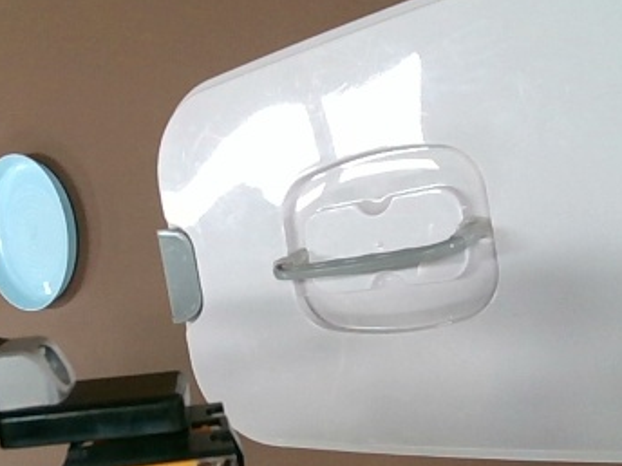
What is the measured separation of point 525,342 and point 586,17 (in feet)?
0.490

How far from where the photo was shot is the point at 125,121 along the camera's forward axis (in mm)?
707

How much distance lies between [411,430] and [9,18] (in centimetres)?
68.2

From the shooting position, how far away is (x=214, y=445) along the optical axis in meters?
0.133

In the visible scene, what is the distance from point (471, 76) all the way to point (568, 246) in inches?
3.66

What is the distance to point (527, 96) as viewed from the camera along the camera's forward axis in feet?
1.083

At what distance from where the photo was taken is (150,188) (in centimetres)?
69.6

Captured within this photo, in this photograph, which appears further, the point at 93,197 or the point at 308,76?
the point at 93,197

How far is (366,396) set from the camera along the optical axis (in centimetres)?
39.5

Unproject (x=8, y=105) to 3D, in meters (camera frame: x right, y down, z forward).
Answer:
(-0.360, -0.151, 0.820)

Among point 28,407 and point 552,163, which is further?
point 552,163

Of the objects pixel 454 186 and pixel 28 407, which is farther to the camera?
pixel 454 186

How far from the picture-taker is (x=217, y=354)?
0.457 meters

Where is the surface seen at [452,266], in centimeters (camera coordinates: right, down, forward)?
(7.1, 1.7, 35.8)

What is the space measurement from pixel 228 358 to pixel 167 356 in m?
0.276

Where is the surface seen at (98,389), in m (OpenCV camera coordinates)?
(-0.045, 0.033, 0.145)

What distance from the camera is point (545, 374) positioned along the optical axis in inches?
13.28

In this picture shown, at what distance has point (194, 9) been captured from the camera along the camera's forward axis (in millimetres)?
640

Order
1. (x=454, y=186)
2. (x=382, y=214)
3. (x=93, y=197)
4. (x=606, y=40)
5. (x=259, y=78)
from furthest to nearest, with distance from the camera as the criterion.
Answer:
(x=93, y=197) → (x=259, y=78) → (x=382, y=214) → (x=454, y=186) → (x=606, y=40)

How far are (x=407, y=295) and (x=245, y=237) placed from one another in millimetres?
114

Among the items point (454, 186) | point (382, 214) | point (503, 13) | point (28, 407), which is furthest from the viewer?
point (382, 214)

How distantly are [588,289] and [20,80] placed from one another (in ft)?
2.280

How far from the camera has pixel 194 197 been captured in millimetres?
454
